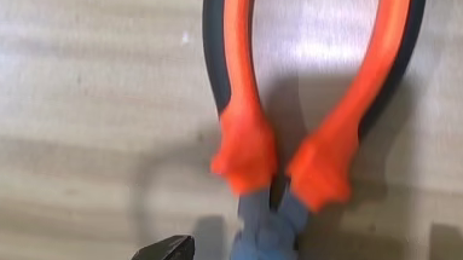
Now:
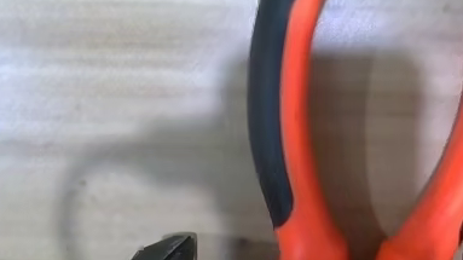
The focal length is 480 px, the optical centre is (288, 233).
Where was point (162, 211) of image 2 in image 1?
[138, 108]
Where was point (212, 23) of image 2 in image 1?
out of view
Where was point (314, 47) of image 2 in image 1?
out of view
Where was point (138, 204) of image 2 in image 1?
[119, 102]
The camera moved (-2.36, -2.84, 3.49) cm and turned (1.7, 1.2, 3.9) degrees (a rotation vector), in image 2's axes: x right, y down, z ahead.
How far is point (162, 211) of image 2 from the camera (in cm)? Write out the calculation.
Same point in image 1: (138, 108)
Lens distortion: small
Without the rotation = (138, 108) rotated by (-1.7, -1.2, -3.9) degrees = (120, 133)
Parallax in y = 133 - 211 = -78 px
Pixels from centre = 133 - 233 = -100 px
Depth = (focal length * move down - pixels from centre * move ahead) / parallax = (480 * (-2.84) - (-100) * 3.49) / (-78) = (-1363.2 - (-349)) / (-78) = -1014.2 / (-78) = 13.0 cm
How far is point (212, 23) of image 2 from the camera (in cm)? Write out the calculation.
Same point in image 1: out of view, so can't triangulate
Depth ≈ 11.9 cm
